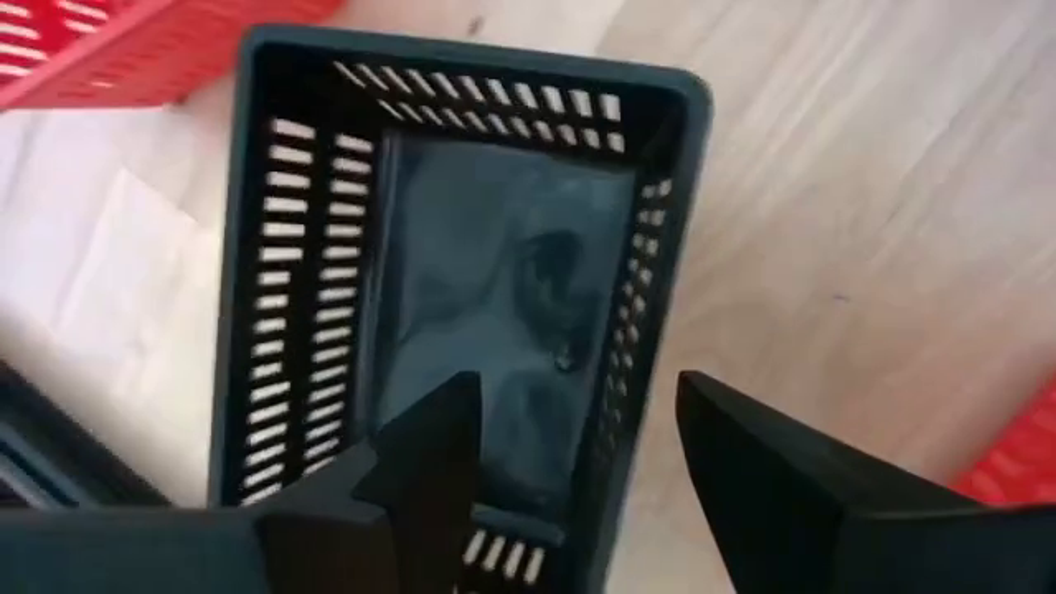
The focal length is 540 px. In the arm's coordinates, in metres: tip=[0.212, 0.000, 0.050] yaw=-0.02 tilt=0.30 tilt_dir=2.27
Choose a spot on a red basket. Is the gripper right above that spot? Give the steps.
Red basket: at (93, 51)
Going straight down, the gripper lands at: (602, 343)
Error right in the image ~ -0.135 m
Error up in the image ~ 0.082 m
Image right, in the arm's axes = (cos(yaw), sin(yaw)) = (cos(-0.02), sin(-0.02)) = (1.000, -0.020)
Image up, in the arm's axes = (-sin(yaw), cos(yaw)) = (0.020, 1.000)
Move = error right * image right + error up * image up = -0.135 * (1.000, -0.020) + 0.082 * (0.020, 1.000) = (-0.133, 0.085) m
Goal = tip + move = (0.212, 0.000) + (-0.133, 0.085) = (0.079, 0.085) m
Distance to move = sqrt((-0.133)**2 + 0.085**2) = 0.158 m
Lined up (within 0.02 m)? 0.158 >= 0.02, so no
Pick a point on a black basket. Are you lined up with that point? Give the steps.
Black basket: at (464, 175)
Going straight down, the gripper lands at: (602, 343)
Error right in the image ~ -0.041 m
Error up in the image ~ 0.050 m
Image right, in the arm's axes = (cos(yaw), sin(yaw)) = (cos(-0.02), sin(-0.02)) = (1.000, -0.020)
Image up, in the arm's axes = (-sin(yaw), cos(yaw)) = (0.020, 1.000)
Move = error right * image right + error up * image up = -0.041 * (1.000, -0.020) + 0.050 * (0.020, 1.000) = (-0.040, 0.051) m
Goal = tip + move = (0.212, 0.000) + (-0.040, 0.051) = (0.172, 0.051) m
Distance to move = sqrt((-0.040)**2 + 0.051**2) = 0.065 m
Lined up (within 0.02 m)? 0.065 >= 0.02, so no
